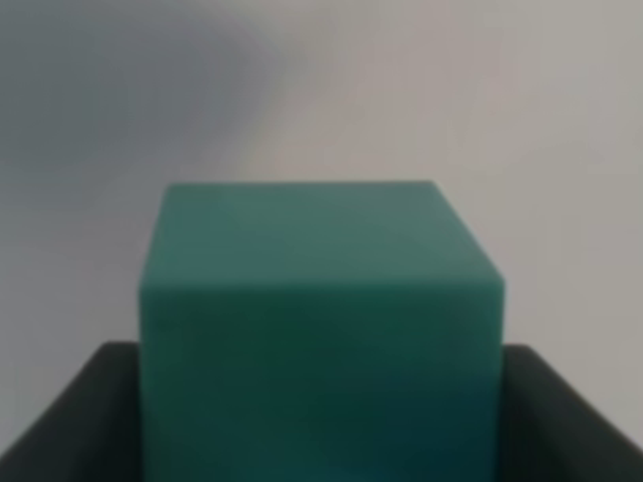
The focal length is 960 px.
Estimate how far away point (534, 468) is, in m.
0.10
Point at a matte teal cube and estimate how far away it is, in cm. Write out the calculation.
Location: (321, 320)
Endpoints: (141, 350), (500, 350)
Apparent span = 500 - 141 = 359 px
Physical span ≈ 4.2 cm
Depth = focal length × physical span / apparent span = 960 × 4.2 / 359 = 11.2 cm
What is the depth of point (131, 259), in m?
0.24
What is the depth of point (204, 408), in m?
0.11
